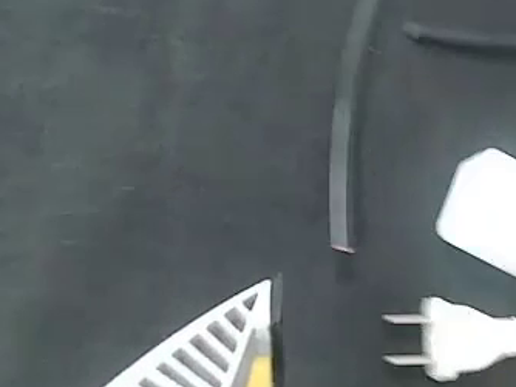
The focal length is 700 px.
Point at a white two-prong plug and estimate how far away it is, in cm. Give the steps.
Location: (464, 339)
Opposite edges: (459, 373), (474, 308)
Span in the image = √((474 − 459)² + (373 − 308)²) = 67 px
Actual span ≈ 2.0 cm
Depth = focal length × actual span ÷ span in the image = 700 × 2.0 ÷ 67 = 20.9 cm
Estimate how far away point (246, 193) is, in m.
0.212
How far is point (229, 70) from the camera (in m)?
0.219
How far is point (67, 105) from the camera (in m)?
0.209
